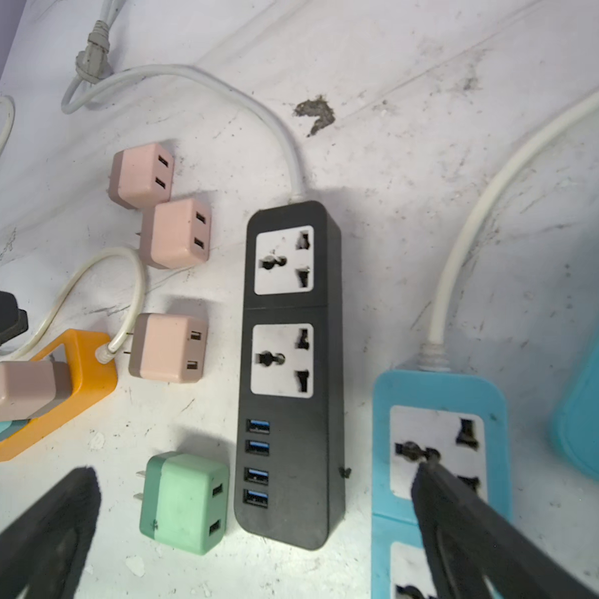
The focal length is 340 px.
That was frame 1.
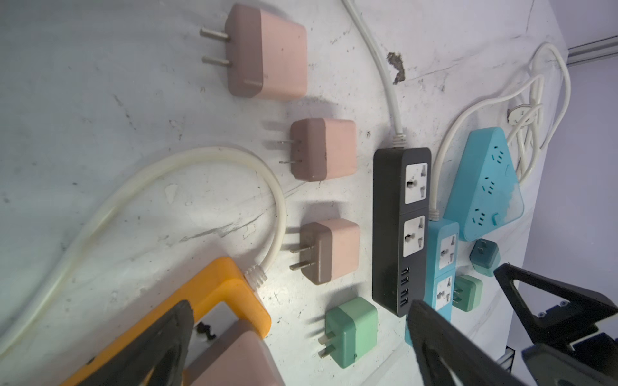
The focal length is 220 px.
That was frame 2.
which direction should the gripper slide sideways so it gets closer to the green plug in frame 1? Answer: left
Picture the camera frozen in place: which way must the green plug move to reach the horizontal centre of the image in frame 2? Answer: left
